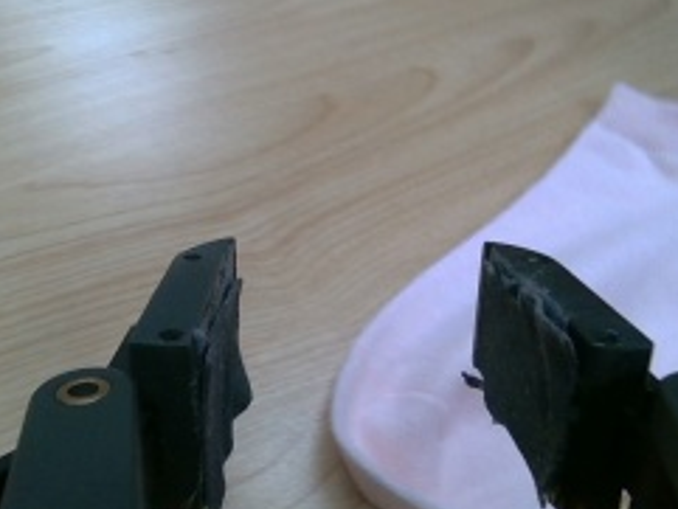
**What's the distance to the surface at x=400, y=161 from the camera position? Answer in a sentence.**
I'd say 196 millimetres.

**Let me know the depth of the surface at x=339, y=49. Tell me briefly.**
About 225 millimetres from the camera.

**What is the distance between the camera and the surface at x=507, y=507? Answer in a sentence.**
It's about 136 millimetres away.

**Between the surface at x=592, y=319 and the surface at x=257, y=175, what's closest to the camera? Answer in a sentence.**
That's the surface at x=592, y=319.

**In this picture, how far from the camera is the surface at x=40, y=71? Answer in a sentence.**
The surface at x=40, y=71 sits about 192 millimetres away.

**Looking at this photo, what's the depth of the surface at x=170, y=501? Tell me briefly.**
Maybe 79 millimetres.

